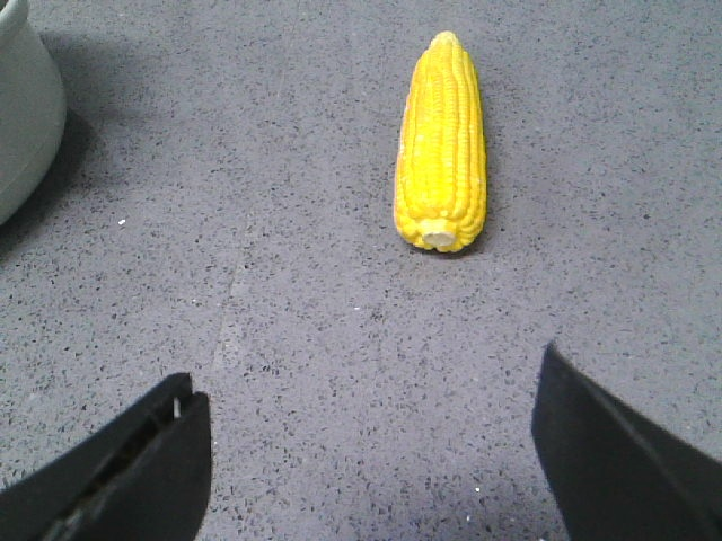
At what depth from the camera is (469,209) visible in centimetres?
29.3

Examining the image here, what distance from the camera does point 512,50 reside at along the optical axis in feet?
1.407

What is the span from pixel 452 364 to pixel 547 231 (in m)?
0.104

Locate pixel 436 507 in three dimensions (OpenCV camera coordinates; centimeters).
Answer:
(3.4, 10.9, 24.4)

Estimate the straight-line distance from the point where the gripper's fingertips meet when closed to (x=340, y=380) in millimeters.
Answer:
167

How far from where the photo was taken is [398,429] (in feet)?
0.868

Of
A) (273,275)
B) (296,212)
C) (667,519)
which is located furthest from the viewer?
(296,212)

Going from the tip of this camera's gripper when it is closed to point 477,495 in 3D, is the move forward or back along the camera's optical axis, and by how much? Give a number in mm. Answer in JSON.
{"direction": "forward", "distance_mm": 129}

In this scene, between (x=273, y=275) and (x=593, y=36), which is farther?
(x=593, y=36)

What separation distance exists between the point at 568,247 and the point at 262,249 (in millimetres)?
178

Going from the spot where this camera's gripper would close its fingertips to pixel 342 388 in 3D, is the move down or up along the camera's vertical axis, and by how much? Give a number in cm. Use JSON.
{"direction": "down", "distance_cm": 3.4}

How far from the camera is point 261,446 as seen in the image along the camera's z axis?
264 millimetres

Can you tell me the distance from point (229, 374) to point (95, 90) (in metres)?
0.272

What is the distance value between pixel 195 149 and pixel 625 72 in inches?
12.29

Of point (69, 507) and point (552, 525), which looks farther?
point (552, 525)

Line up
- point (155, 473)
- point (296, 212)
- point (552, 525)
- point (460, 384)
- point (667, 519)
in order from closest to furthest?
point (667, 519)
point (155, 473)
point (552, 525)
point (460, 384)
point (296, 212)

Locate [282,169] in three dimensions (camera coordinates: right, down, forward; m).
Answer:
(-0.050, -0.058, 0.370)

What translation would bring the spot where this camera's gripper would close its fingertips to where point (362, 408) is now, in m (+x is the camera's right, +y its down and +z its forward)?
(0.000, 0.042, 0.155)

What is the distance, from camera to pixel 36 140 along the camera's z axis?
335 millimetres

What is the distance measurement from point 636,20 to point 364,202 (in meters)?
0.279

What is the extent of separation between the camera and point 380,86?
414 mm

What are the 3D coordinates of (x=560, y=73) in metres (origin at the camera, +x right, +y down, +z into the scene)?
(0.148, -0.134, 0.409)

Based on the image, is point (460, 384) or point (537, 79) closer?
point (460, 384)

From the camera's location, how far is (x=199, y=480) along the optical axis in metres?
0.110

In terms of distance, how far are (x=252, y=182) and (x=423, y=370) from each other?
0.557 ft

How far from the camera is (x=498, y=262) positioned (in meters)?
0.317

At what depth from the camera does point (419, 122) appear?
1.069 ft
